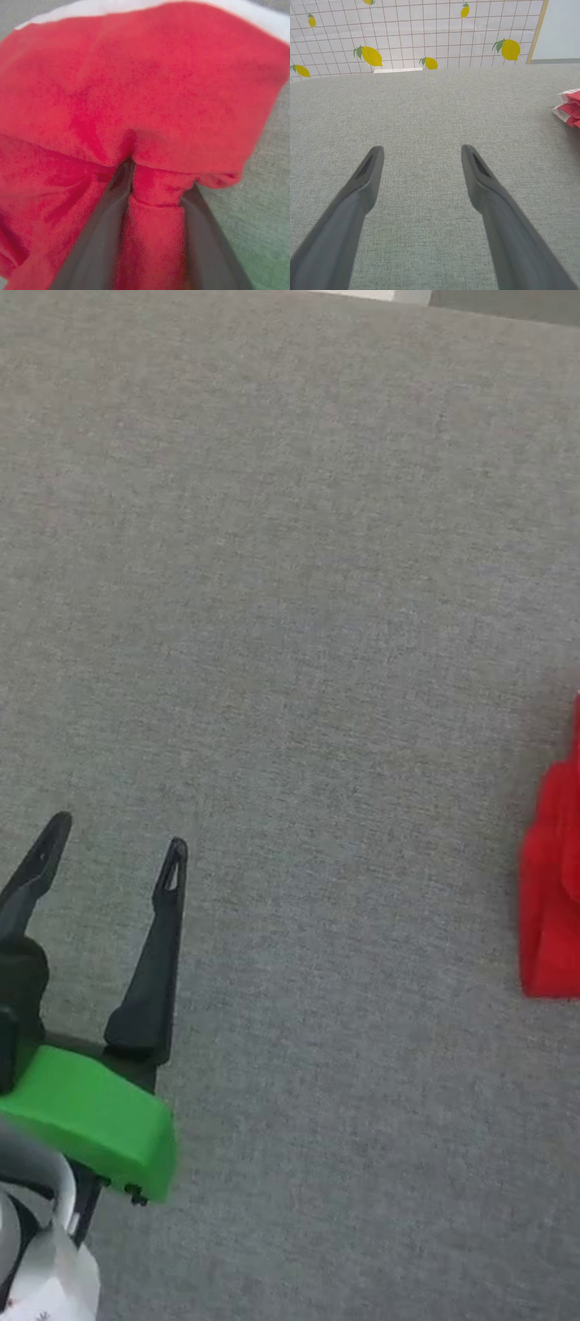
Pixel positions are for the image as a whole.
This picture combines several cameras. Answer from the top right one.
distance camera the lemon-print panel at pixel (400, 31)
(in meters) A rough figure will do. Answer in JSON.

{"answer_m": 0.75}

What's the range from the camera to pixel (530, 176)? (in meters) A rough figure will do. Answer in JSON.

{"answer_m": 0.19}

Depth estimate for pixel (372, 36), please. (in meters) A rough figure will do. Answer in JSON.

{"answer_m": 0.75}

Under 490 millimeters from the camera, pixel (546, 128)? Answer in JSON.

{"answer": true}

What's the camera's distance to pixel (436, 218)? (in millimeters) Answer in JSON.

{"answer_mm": 168}

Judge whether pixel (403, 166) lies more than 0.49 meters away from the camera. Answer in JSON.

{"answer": false}

